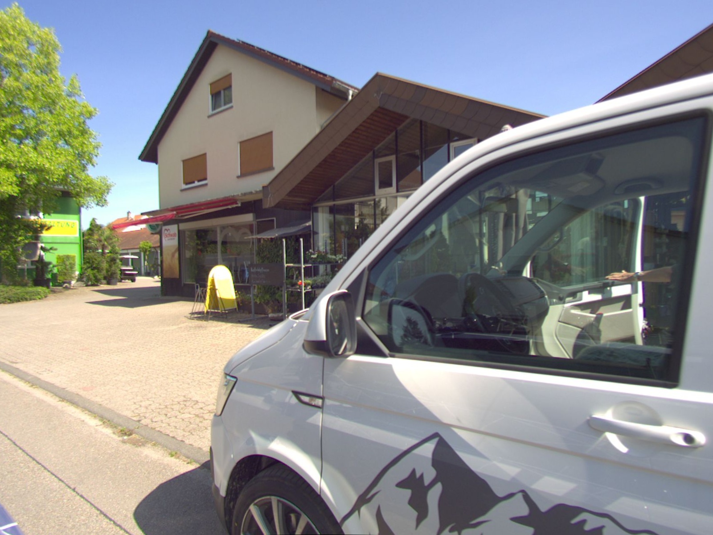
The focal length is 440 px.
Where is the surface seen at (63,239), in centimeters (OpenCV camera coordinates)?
(-1787, -168, 2585)

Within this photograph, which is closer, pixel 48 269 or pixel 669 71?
pixel 669 71

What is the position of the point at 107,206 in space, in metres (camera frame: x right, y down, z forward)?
(-12.71, -3.01, 21.82)

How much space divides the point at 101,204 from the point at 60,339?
1410 cm

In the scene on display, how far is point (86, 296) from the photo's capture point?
22679mm

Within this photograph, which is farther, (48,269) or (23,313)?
(48,269)

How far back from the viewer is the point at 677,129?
1064 mm

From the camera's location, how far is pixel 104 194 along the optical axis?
70.1 ft

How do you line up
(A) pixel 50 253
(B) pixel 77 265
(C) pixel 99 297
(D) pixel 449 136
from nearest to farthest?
(D) pixel 449 136
(C) pixel 99 297
(A) pixel 50 253
(B) pixel 77 265

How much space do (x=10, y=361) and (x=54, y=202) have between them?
17339 mm

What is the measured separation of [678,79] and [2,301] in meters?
23.0

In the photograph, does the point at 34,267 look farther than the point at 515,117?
Yes

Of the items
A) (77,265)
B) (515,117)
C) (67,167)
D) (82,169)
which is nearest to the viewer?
(515,117)

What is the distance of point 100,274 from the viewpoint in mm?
26275

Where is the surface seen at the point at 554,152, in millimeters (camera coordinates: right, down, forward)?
(527, -301, 1233)

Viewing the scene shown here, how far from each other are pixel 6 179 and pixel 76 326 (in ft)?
26.5

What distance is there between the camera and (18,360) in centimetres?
756

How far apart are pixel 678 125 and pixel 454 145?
49cm

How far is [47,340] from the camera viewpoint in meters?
9.64

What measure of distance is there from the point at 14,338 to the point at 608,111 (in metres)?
12.7

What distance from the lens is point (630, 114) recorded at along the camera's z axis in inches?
44.5

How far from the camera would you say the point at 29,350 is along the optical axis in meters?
8.31

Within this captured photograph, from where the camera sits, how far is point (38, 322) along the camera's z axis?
13.2 meters
